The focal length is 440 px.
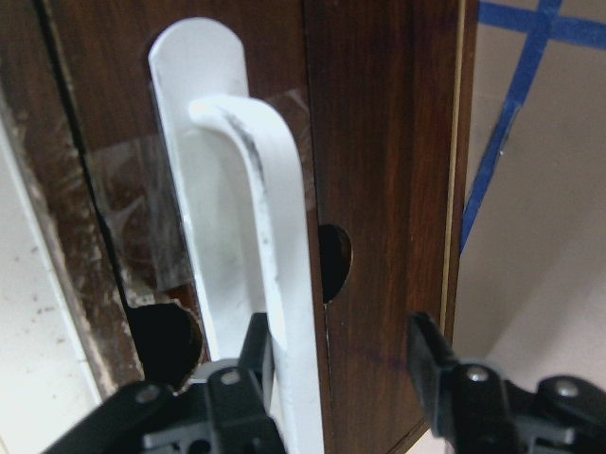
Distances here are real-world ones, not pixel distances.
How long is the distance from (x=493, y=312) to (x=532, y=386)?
5.0 cm

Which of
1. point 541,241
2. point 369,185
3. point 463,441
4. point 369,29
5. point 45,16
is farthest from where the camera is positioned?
point 541,241

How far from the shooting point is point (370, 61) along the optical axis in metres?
0.18

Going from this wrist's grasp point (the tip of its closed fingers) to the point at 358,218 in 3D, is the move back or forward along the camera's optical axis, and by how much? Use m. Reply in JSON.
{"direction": "forward", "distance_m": 0.038}

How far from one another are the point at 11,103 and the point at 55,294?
53 mm

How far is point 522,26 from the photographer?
20.2 cm

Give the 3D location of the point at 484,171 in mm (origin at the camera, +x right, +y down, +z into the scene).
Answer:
(94, -29, 240)

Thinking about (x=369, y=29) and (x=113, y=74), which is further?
(x=369, y=29)

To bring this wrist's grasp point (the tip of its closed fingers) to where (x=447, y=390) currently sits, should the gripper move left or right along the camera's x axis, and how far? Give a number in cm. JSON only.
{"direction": "right", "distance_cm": 2.3}

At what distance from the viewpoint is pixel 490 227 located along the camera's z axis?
250mm

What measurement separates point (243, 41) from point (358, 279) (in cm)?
11.9

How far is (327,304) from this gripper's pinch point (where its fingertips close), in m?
0.04

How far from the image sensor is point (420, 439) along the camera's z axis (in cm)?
31.1

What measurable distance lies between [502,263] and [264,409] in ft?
0.67

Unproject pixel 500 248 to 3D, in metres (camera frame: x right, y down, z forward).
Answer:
(0.107, 0.013, 0.250)

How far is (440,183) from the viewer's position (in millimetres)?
236

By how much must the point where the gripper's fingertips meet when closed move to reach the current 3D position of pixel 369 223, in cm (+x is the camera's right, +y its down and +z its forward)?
(1.6, -3.9, 4.5)

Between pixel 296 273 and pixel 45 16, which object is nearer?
pixel 45 16

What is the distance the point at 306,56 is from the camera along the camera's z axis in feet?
0.51

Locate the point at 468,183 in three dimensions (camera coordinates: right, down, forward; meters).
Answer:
(0.089, -0.023, 0.250)

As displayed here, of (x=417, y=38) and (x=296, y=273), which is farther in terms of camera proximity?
(x=417, y=38)

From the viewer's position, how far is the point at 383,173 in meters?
0.20

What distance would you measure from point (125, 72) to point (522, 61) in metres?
0.18

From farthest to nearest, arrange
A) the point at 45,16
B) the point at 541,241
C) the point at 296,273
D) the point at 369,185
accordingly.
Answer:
the point at 541,241
the point at 369,185
the point at 296,273
the point at 45,16

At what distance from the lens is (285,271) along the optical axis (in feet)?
0.41

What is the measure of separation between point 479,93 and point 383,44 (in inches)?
2.92

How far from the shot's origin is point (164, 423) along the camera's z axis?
99 millimetres
